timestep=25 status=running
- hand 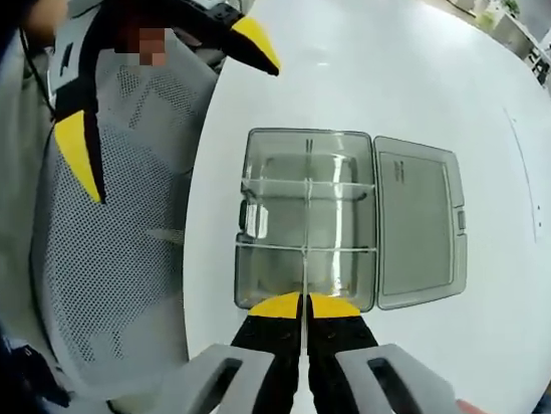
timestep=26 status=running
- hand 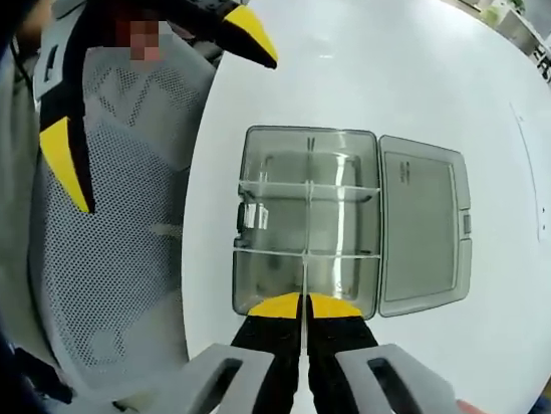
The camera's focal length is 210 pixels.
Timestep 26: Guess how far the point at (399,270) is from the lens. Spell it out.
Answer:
One hundred sixty-six millimetres
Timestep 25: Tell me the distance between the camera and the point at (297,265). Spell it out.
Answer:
Two hundred six millimetres
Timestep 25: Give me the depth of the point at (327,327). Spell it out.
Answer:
Seventy-six millimetres
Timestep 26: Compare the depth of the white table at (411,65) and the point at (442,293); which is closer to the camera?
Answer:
The point at (442,293)
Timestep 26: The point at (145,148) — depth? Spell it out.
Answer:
Two hundred fourteen millimetres
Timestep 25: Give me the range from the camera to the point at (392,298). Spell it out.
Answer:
One hundred fifty-seven millimetres
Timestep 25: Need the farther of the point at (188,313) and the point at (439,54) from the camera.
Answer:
The point at (439,54)
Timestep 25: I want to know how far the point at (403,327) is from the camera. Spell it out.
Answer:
One hundred seventy-six millimetres
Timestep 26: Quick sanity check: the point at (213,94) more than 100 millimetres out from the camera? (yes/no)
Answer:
Yes
